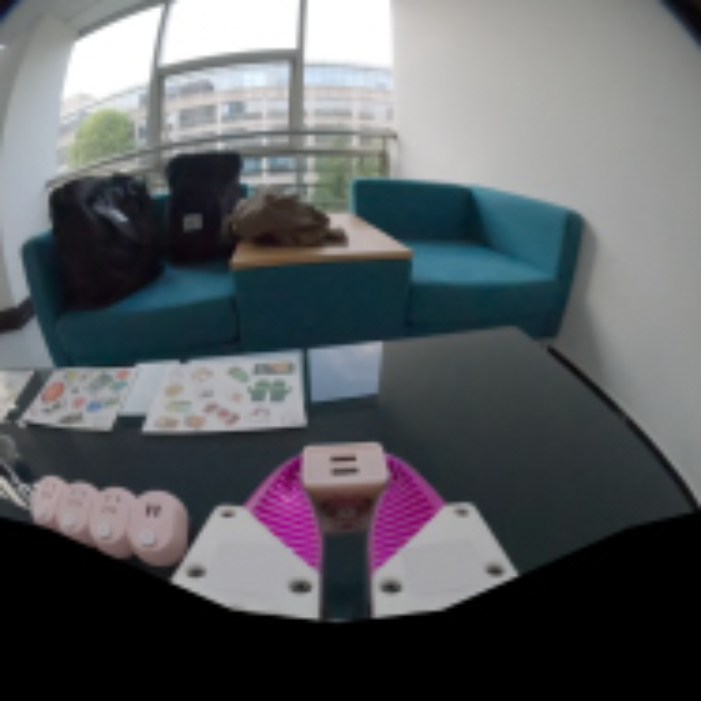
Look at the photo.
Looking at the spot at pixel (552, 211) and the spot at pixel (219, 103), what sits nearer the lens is the spot at pixel (552, 211).
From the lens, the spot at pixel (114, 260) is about 0.7 meters away.
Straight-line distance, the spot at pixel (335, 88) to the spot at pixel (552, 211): 2.3 meters.
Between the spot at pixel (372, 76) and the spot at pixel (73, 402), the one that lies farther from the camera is the spot at pixel (372, 76).
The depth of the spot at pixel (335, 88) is 2.2 meters.
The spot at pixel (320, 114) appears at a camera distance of 2.3 meters.
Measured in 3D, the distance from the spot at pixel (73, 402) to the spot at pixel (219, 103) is 2.9 meters.
